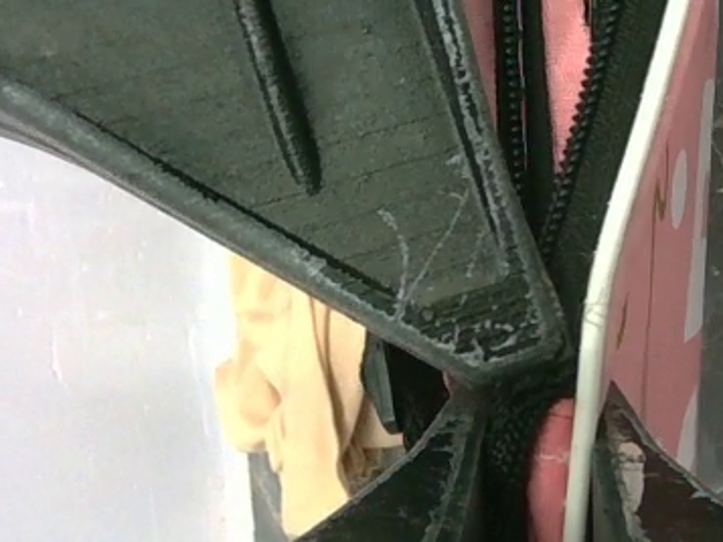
Need depth of point x=474, y=284 from the camera. Answer in centimeters.
10.8 centimetres.
Can you tell if point x=288, y=19 is more than 7 centimetres away from the camera? (yes/no)
Yes.
Tell me how far into the scene point x=410, y=209 sits, measured from the camera. Answer in centimeters.
10.6 centimetres.
Can you tell me which is farther away, point x=630, y=114 or point x=100, y=435?
Point x=100, y=435.
What distance separates point x=410, y=209 from point x=288, y=19 (centimeters)?
2.6 centimetres.
